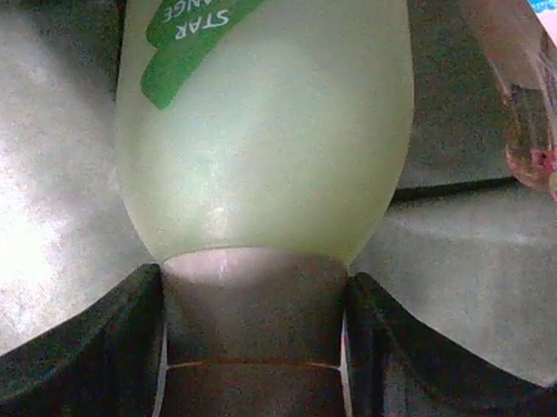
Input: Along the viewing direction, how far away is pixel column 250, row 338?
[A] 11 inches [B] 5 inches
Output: B
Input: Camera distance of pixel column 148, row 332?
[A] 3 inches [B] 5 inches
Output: B
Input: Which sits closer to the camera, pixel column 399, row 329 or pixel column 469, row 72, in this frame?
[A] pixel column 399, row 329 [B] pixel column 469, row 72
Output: A
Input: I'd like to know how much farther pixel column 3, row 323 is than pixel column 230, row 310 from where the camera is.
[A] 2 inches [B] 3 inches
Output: B
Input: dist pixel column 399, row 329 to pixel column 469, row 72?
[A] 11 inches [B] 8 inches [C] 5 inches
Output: C
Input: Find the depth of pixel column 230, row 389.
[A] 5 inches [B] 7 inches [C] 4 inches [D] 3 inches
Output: A
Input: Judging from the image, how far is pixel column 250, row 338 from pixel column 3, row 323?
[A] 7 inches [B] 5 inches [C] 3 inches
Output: B
